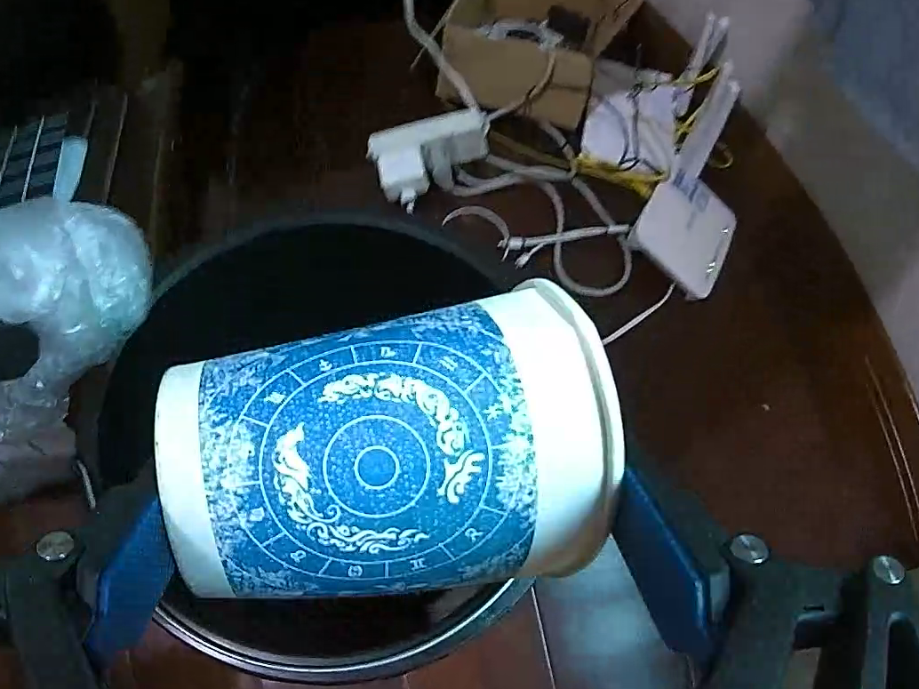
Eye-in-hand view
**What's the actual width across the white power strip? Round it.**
3 in wide.

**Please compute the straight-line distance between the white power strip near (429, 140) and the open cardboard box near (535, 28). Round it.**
About 13 in apart.

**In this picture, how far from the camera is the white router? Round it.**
Close to 21 in.

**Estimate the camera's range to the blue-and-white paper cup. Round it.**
About 3 in from the camera.

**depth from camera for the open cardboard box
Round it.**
Close to 29 in.

